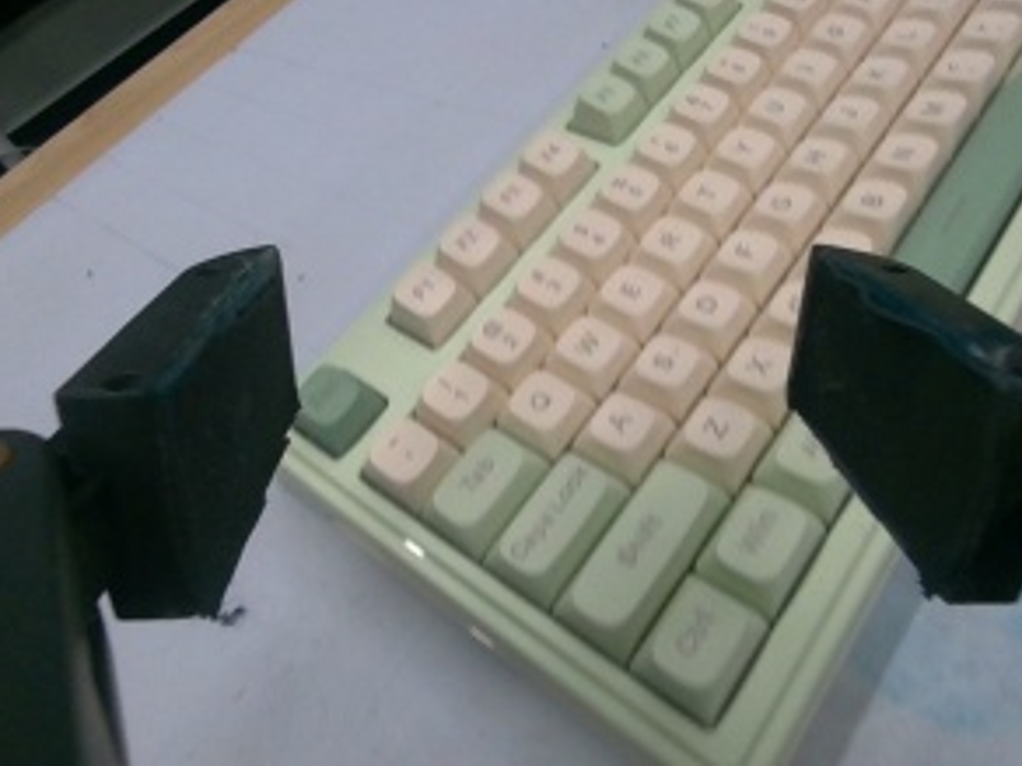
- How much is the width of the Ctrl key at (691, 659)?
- 1.7 centimetres.
